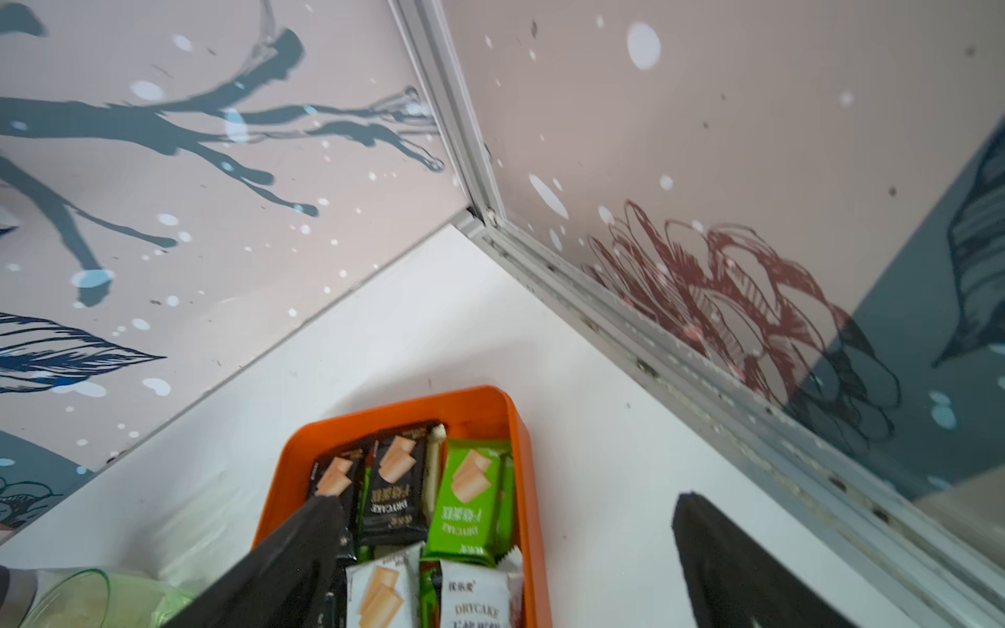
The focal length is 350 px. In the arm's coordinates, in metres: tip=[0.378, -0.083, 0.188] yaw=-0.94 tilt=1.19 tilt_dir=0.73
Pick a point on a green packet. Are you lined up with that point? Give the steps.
Green packet: pixel (462, 530)
Spot straight below the gripper: (571, 585)
Gap right in the picture ≈ -0.064 m
Gap up in the picture ≈ 0.026 m
Picture right, in the arm's axes = (cos(yaw), sin(yaw)) = (cos(-0.94), sin(-0.94)) = (0.590, -0.808)
Picture up, in the arm's axes = (-sin(yaw), cos(yaw)) = (0.808, 0.590)
Move = gap right * picture right + gap up * picture up = -0.064 * (0.590, -0.808) + 0.026 * (0.808, 0.590) = (-0.017, 0.067) m
New position = tip + move = (0.378, -0.083) + (-0.017, 0.067) = (0.361, -0.016) m
Distance to move = sqrt((-0.017)^2 + 0.067^2) = 0.069 m
Lined up (within 0.02 m)? 0.069 >= 0.02, so no
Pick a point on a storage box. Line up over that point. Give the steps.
Storage box: pixel (476, 413)
Spot straight below the gripper: (571, 585)
Gap right in the picture ≈ -0.060 m
Gap up in the picture ≈ 0.103 m
Picture right, in the arm's axes = (cos(yaw), sin(yaw)) = (cos(-0.94), sin(-0.94)) = (0.590, -0.808)
Picture up, in the arm's axes = (-sin(yaw), cos(yaw)) = (0.808, 0.590)
Move = gap right * picture right + gap up * picture up = -0.060 * (0.590, -0.808) + 0.103 * (0.808, 0.590) = (0.048, 0.109) m
New position = tip + move = (0.378, -0.083) + (0.048, 0.109) = (0.426, 0.026) m
Distance to move = sqrt(0.048^2 + 0.109^2) = 0.119 m
Already lined up (within 0.02 m)? 0.119 >= 0.02, so no
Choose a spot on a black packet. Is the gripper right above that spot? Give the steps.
Black packet: pixel (392, 522)
Spot straight below the gripper: (571, 585)
Gap right in the picture ≈ -0.115 m
Gap up in the picture ≈ 0.032 m
Picture right, in the arm's axes = (cos(yaw), sin(yaw)) = (cos(-0.94), sin(-0.94)) = (0.590, -0.808)
Picture up, in the arm's axes = (-sin(yaw), cos(yaw)) = (0.808, 0.590)
Move = gap right * picture right + gap up * picture up = -0.115 * (0.590, -0.808) + 0.032 * (0.808, 0.590) = (-0.042, 0.112) m
New position = tip + move = (0.378, -0.083) + (-0.042, 0.112) = (0.336, 0.029) m
Distance to move = sqrt((-0.042)^2 + 0.112^2) = 0.120 m
Lined up (within 0.02 m)? 0.120 >= 0.02, so no
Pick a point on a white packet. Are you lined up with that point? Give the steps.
White packet: pixel (382, 583)
Spot straight below the gripper: (571, 585)
Gap right in the picture ≈ -0.117 m
Gap up in the picture ≈ 0.000 m
Picture right, in the arm's axes = (cos(yaw), sin(yaw)) = (cos(-0.94), sin(-0.94)) = (0.590, -0.808)
Picture up, in the arm's axes = (-sin(yaw), cos(yaw)) = (0.808, 0.590)
Move = gap right * picture right + gap up * picture up = -0.117 * (0.590, -0.808) + 0.000 * (0.808, 0.590) = (-0.069, 0.095) m
New position = tip + move = (0.378, -0.083) + (-0.069, 0.095) = (0.309, 0.012) m
Distance to move = sqrt((-0.069)^2 + 0.095^2) = 0.117 m
Lined up (within 0.02 m)? 0.117 >= 0.02, so no
